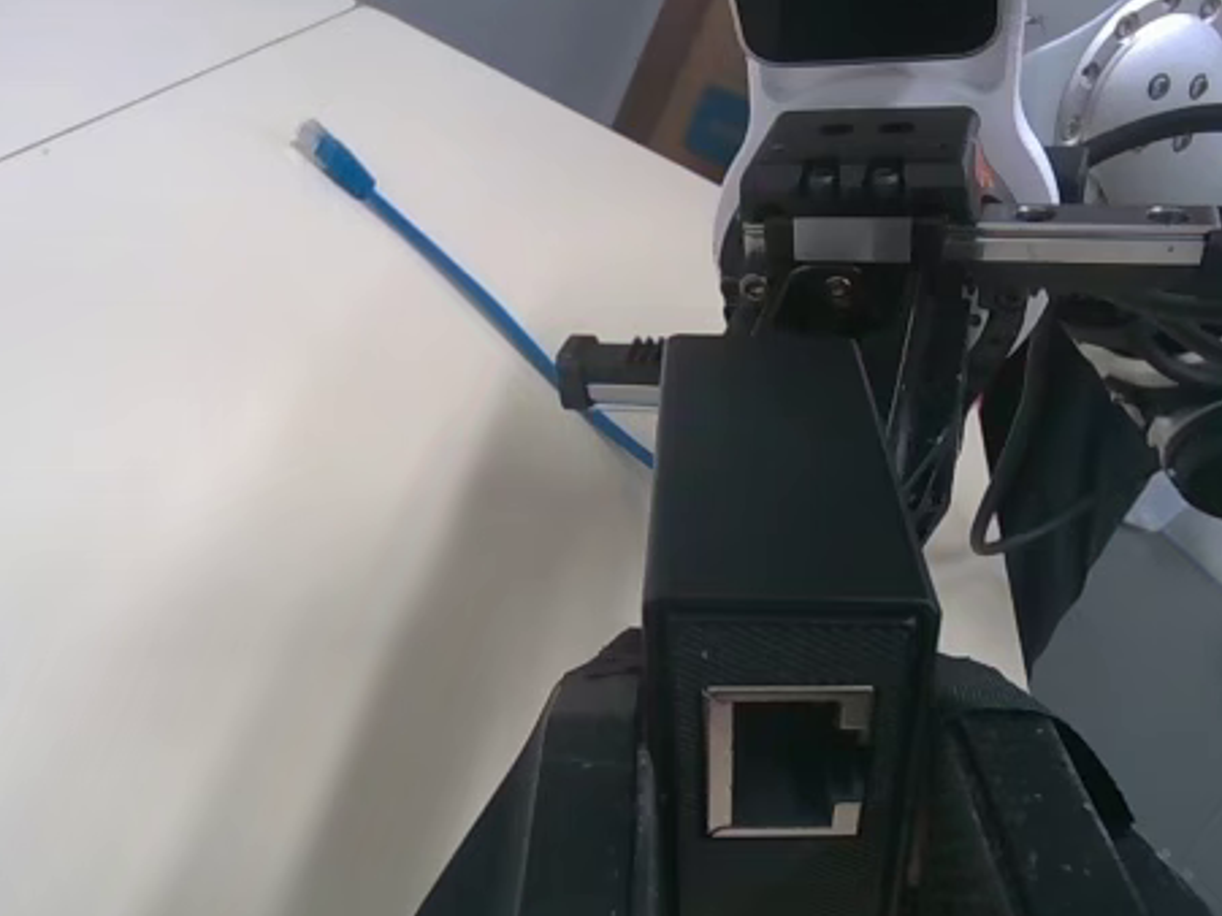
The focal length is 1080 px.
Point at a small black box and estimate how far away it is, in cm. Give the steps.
Position in the image: (792, 611)
Edges: (648, 714), (922, 714)
Apparent size = 922 − 648 = 274 px
True size ≈ 2.0 cm
Depth = focal length × true size ÷ apparent size = 1080 × 2.0 ÷ 274 = 7.9 cm
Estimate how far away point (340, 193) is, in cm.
40.7
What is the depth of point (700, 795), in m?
0.080
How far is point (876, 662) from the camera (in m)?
0.075
